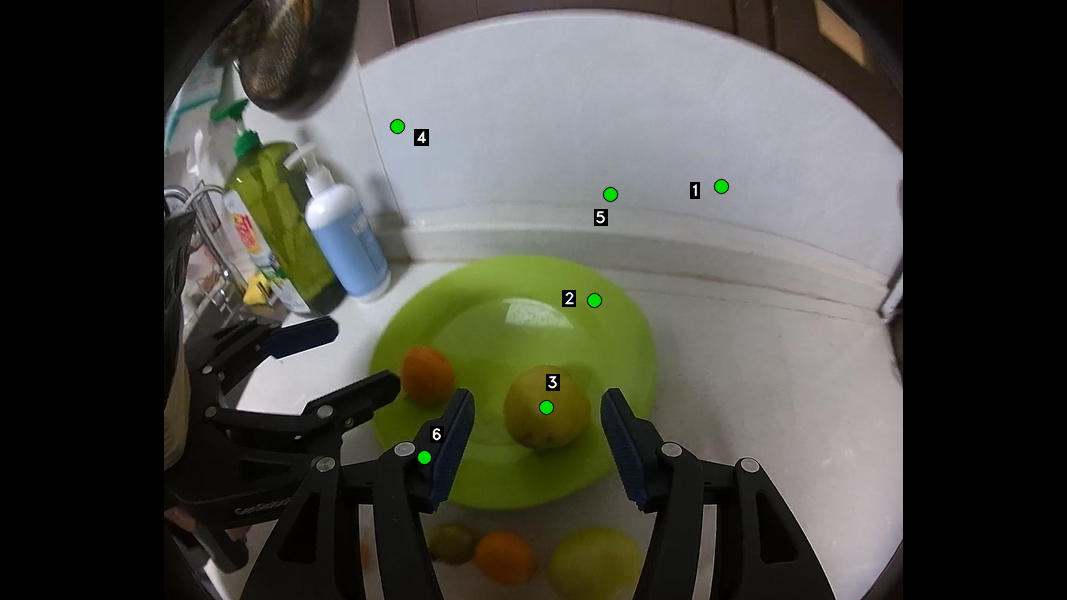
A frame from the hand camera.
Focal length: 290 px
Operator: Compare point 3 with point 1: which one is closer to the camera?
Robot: Point 3.
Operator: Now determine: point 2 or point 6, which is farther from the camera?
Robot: Point 2.
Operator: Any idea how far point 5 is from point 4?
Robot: 222 mm.
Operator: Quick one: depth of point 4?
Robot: 211 mm.
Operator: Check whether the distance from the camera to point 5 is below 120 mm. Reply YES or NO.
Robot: NO.
